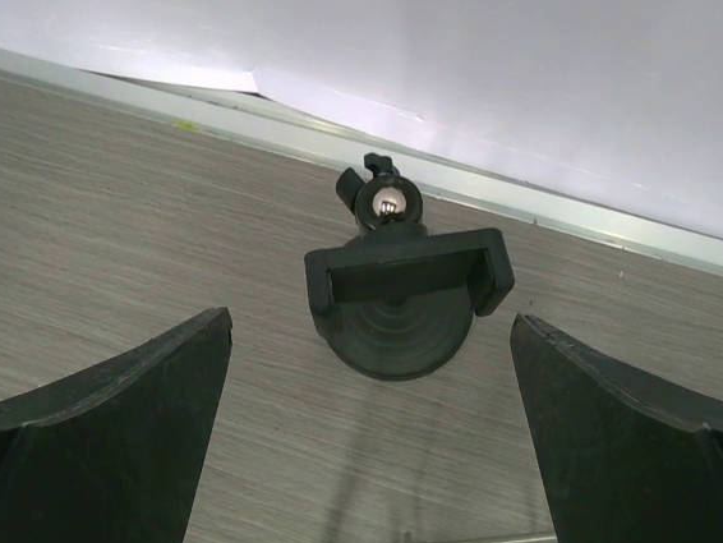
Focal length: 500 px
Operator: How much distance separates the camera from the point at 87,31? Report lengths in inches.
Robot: 17.0 inches
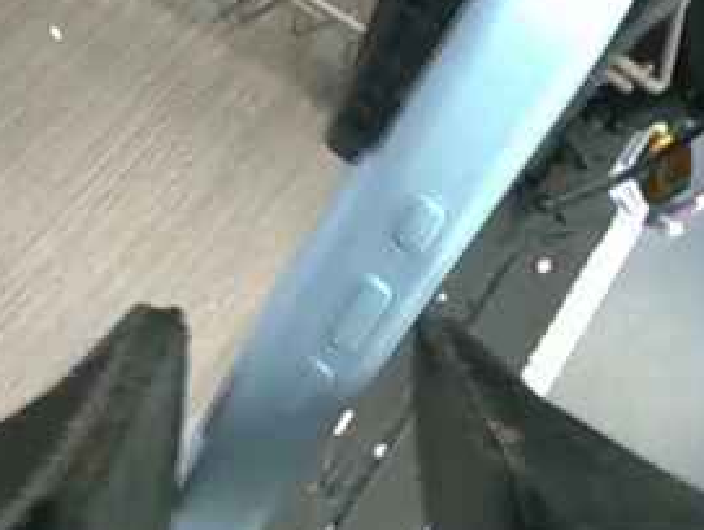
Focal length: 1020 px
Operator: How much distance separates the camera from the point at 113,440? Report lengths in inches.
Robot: 3.6 inches
